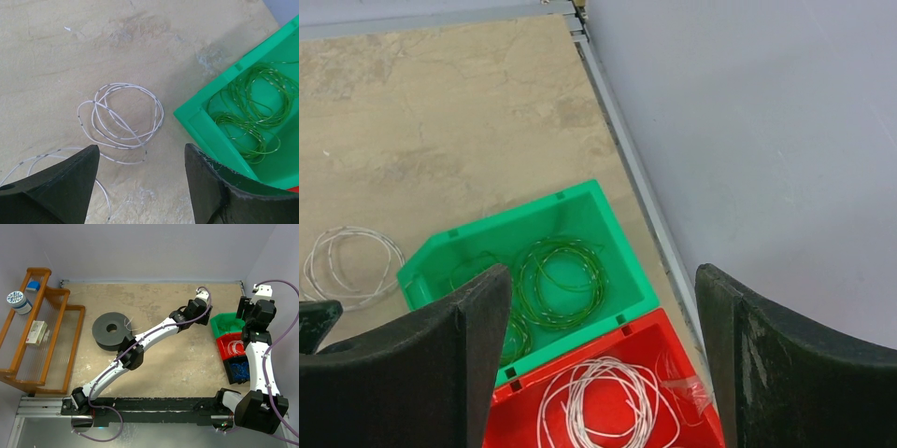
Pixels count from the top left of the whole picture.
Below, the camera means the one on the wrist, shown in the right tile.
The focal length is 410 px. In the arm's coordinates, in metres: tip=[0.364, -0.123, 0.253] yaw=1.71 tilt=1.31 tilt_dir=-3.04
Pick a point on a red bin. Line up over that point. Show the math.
Red bin: at (522, 410)
Going straight down, the gripper lands at: (570, 338)
Offset right in the image ≈ -0.033 m
Offset up in the image ≈ -0.050 m
Image right, in the arm's axes = (cos(yaw), sin(yaw)) = (cos(1.71), sin(1.71)) = (-0.139, 0.990)
Image up, in the arm's axes = (-sin(yaw), cos(yaw)) = (-0.990, -0.139)
Move = offset right · image right + offset up · image up = -0.033 · (-0.139, 0.990) + (-0.050) · (-0.990, -0.139) = (0.054, -0.026) m
Target = tip + move = (0.364, -0.123) + (0.054, -0.026) = (0.418, -0.149) m
Distance to move = √(0.054² + (-0.026)²) = 0.060 m
Lined up before the move (within 0.02 m)? 0.060 ≥ 0.02, so no
